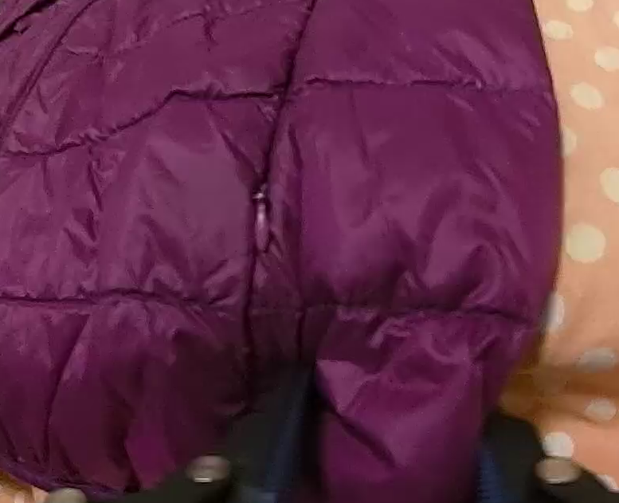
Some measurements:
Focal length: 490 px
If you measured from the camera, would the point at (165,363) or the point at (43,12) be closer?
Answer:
the point at (165,363)
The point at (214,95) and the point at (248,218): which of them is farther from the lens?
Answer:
the point at (214,95)
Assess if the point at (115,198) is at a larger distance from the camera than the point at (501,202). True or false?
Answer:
true
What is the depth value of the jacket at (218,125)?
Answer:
0.121 m
